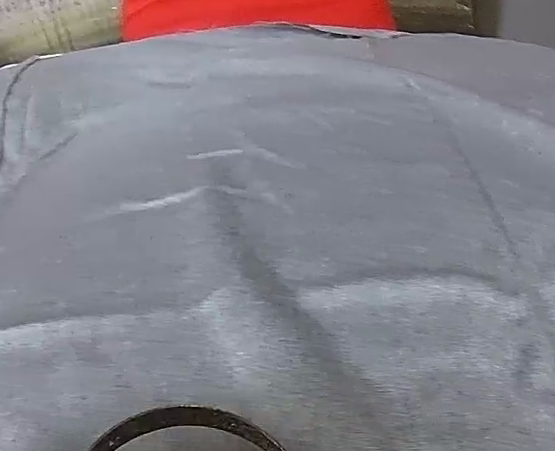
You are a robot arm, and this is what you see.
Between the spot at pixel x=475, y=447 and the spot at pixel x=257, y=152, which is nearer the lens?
Depth-wise, of the spot at pixel x=257, y=152 and the spot at pixel x=475, y=447, the nearer is the spot at pixel x=475, y=447.
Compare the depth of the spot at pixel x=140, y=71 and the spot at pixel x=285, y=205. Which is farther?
Between the spot at pixel x=285, y=205 and the spot at pixel x=140, y=71, the one that lies farther from the camera is the spot at pixel x=140, y=71.
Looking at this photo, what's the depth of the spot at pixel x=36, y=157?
By my estimate, the spot at pixel x=36, y=157 is 509 millimeters from the camera.
